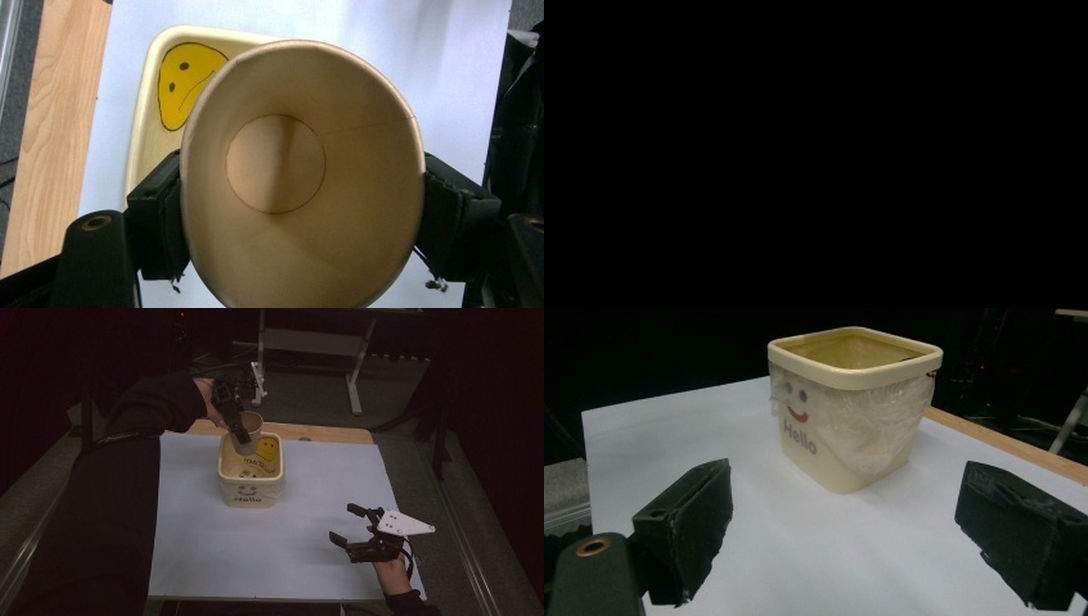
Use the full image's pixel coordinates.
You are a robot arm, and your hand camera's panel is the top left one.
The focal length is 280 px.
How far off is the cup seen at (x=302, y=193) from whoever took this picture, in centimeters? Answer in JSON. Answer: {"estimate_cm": 14.7}
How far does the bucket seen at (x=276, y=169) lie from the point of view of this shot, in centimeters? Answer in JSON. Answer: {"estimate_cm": 14.8}
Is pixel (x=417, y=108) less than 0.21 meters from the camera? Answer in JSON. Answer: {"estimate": false}
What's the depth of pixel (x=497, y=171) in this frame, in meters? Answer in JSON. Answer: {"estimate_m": 0.378}
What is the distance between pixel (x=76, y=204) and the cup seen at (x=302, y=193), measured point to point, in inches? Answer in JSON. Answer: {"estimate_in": 13.7}
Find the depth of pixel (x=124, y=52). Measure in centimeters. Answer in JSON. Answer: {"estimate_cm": 34.3}
